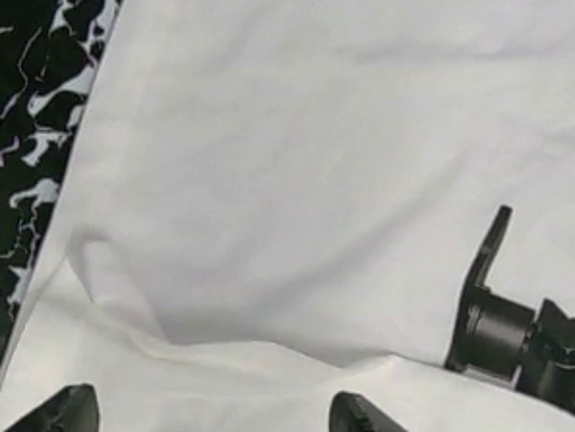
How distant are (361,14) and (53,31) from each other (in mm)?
135

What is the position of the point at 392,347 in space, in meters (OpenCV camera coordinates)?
(0.049, 0.063, 0.358)

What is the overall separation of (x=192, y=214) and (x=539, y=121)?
18.0 centimetres

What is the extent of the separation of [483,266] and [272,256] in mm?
110

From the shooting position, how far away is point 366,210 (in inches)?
13.85

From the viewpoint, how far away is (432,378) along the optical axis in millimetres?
365

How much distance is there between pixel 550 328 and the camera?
392mm

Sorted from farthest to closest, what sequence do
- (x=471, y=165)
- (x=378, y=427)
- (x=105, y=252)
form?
(x=471, y=165) > (x=105, y=252) > (x=378, y=427)

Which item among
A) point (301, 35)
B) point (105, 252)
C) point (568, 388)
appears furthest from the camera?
point (568, 388)

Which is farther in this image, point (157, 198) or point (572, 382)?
point (572, 382)

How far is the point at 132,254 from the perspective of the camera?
1.026ft

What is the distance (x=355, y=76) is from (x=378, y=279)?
0.303 ft

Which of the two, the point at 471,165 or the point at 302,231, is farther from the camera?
the point at 471,165

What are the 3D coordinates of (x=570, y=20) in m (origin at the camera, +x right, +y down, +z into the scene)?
(0.137, -0.094, 0.393)

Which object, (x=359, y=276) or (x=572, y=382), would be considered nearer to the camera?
(x=359, y=276)

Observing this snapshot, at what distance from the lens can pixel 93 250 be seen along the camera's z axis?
0.998ft

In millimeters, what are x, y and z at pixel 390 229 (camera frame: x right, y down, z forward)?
(47, 7, 357)

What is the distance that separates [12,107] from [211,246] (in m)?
0.10

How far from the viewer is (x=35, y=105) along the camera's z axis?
0.979 feet

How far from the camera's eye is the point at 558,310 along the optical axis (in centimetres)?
39.3

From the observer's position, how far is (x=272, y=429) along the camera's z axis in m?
0.34

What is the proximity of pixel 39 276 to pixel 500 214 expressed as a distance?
0.22 m

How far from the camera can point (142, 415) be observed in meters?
0.32
